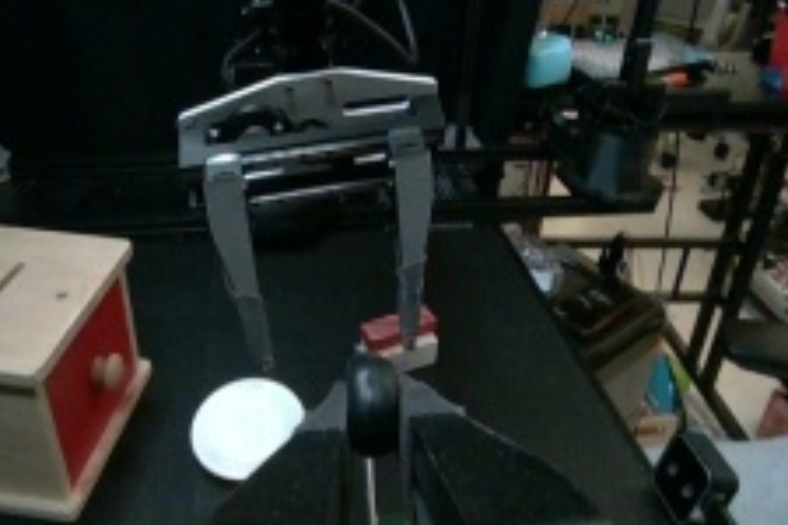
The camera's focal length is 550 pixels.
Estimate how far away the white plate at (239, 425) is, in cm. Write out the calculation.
True span ≈ 9.1 cm
Edges: (202, 459), (283, 387)
Apparent span = √((283 − 202)² + (459 − 387)²) = 108 px
Distance from the camera = focal length × true span ÷ apparent span = 550 × 9.1 ÷ 108 = 46.3 cm
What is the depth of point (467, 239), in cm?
74.5
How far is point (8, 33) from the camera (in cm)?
73.7
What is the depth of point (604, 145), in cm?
82.6
